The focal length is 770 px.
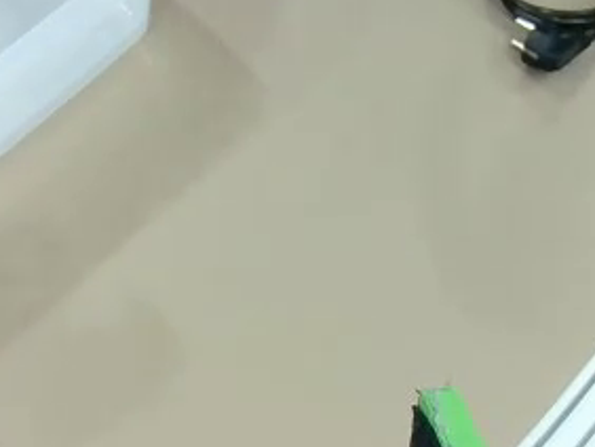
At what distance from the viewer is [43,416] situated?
45.1 cm

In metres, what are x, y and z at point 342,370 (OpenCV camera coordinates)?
(0.030, 0.092, 0.479)

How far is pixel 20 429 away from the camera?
0.447 meters

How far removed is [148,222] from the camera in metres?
0.500

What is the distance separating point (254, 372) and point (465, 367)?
0.137 meters

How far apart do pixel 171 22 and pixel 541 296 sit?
332mm

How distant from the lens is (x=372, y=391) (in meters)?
0.476

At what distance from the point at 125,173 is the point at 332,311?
0.548ft

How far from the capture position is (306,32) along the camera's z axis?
1.837ft

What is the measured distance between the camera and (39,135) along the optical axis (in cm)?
51.4

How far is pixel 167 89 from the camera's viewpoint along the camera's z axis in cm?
53.5

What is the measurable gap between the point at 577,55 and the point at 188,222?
0.332 meters

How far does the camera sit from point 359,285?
19.63 inches

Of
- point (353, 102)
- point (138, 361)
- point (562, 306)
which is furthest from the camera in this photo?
point (353, 102)

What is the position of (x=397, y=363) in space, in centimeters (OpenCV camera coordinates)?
(6.5, 8.9, 48.3)

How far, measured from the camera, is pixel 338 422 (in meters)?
0.468

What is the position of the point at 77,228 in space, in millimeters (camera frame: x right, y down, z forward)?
(-146, 4, 494)

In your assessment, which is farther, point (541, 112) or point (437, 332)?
point (541, 112)

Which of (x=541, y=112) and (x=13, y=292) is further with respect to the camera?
(x=541, y=112)

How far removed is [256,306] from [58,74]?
19.8 centimetres

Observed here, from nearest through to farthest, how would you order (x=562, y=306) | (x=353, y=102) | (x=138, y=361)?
(x=138, y=361), (x=562, y=306), (x=353, y=102)

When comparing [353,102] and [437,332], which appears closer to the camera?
[437,332]

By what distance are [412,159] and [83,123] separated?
233 millimetres
